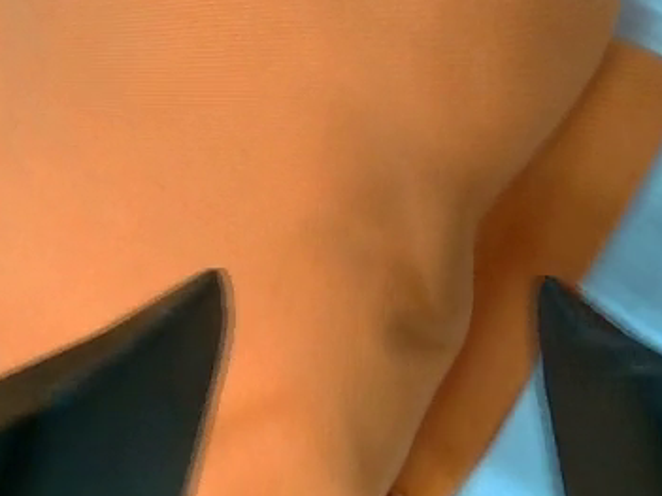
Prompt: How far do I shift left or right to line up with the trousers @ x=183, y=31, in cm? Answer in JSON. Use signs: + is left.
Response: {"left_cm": 5.4}

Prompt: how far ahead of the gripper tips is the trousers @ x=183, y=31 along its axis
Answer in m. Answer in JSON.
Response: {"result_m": 0.078}

